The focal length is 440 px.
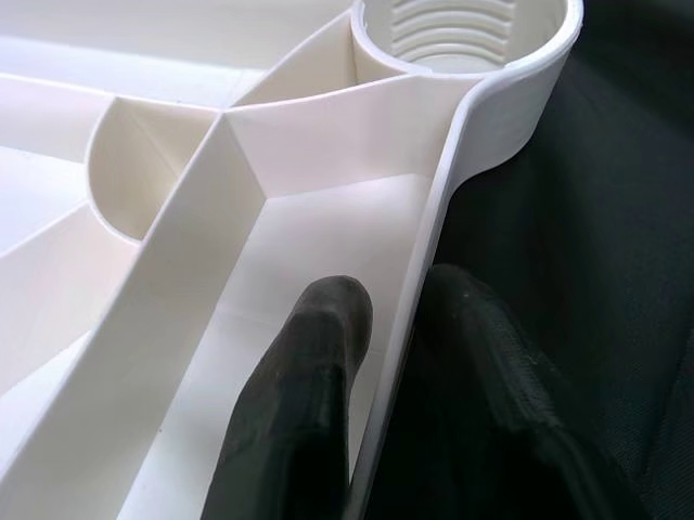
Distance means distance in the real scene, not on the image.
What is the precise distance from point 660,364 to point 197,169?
0.127 meters

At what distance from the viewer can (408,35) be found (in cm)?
14.2

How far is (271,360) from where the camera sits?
0.067m

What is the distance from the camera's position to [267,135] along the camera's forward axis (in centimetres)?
13.1

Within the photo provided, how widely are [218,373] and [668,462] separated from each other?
110 millimetres

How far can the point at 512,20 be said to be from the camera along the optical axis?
0.131 meters

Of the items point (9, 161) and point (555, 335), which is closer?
point (555, 335)

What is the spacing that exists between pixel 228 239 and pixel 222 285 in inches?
0.57

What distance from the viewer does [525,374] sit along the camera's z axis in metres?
0.061

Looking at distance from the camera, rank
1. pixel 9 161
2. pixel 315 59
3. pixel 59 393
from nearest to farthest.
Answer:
pixel 59 393
pixel 315 59
pixel 9 161

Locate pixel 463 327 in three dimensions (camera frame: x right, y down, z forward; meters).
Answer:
(0.018, 0.011, 0.071)

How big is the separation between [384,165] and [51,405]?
0.108 metres

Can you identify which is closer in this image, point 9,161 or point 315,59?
point 315,59

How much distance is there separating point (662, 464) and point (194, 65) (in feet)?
0.709

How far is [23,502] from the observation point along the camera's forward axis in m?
0.086

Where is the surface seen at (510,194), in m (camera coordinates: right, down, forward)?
(0.047, -0.019, 0.129)

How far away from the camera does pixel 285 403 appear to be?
0.059m

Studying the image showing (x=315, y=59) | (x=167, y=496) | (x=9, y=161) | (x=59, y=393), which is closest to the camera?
(x=59, y=393)

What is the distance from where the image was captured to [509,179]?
0.132 meters

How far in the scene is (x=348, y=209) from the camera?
0.479 feet

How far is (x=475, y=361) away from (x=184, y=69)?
0.191 meters

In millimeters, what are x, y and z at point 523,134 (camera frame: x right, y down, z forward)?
(49, -35, 124)

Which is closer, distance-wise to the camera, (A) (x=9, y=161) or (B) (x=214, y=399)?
(B) (x=214, y=399)
